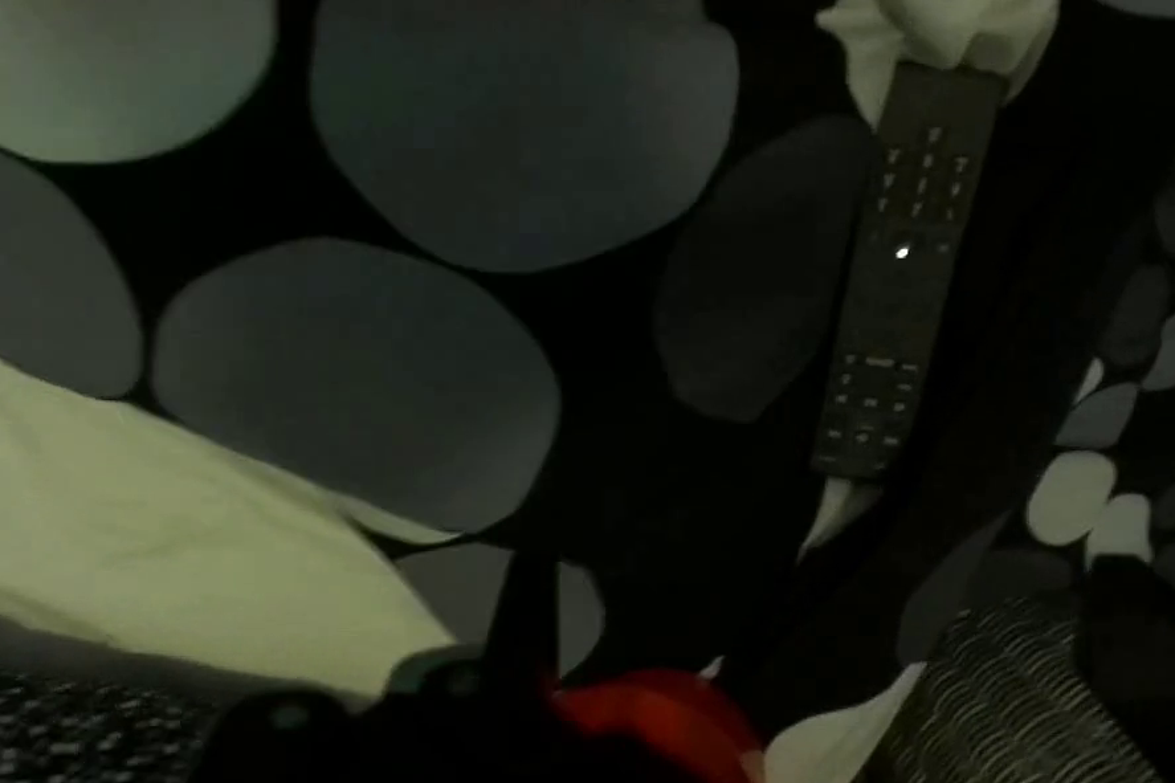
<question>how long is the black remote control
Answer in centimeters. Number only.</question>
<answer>15.7</answer>
